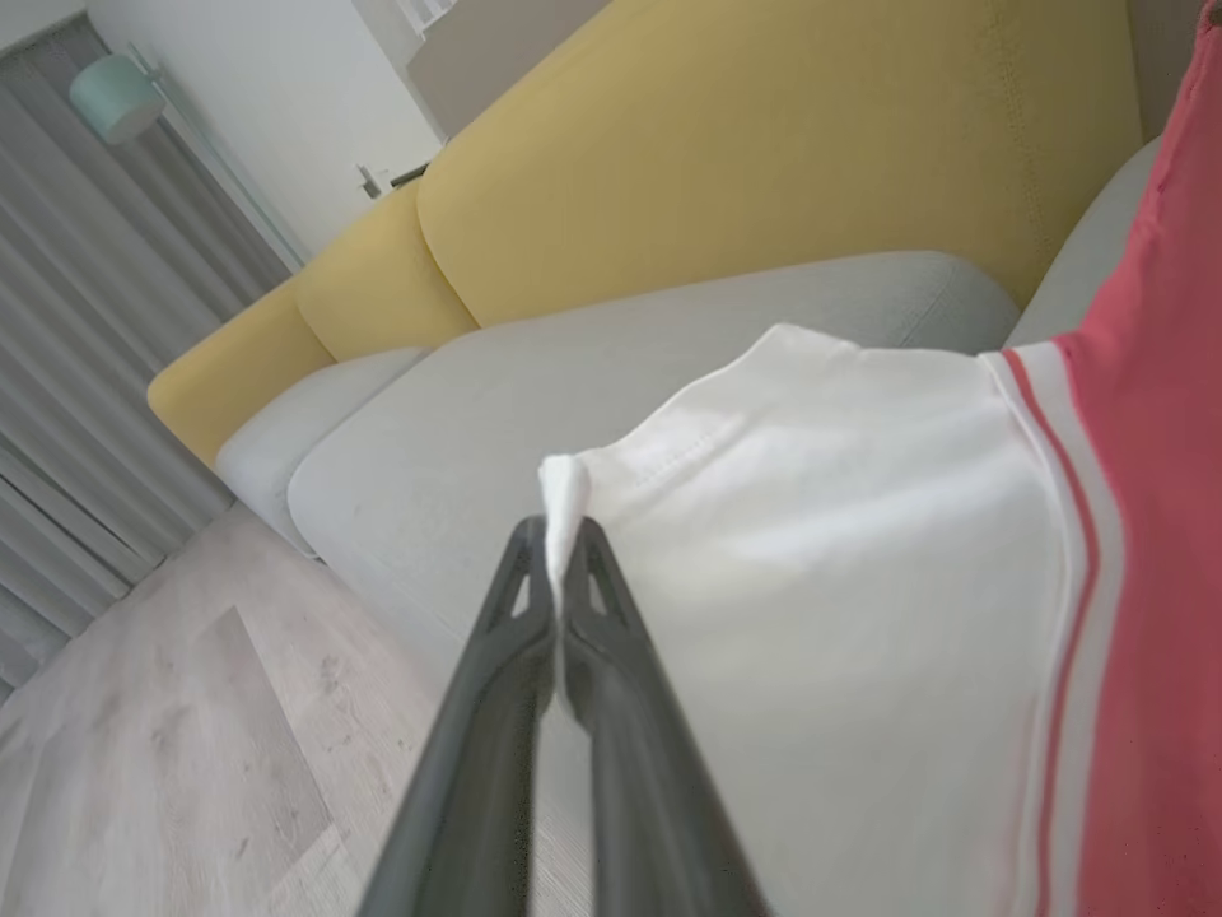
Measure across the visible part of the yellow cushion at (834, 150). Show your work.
Actual span ≈ 105.9 cm
Endpoints: (431, 168), (1139, 137)
Span in pixels = √((1139 - 431)² + (168 - 137)²) = 709 px
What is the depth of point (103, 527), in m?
2.790
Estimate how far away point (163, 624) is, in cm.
214.3
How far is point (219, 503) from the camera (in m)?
3.040
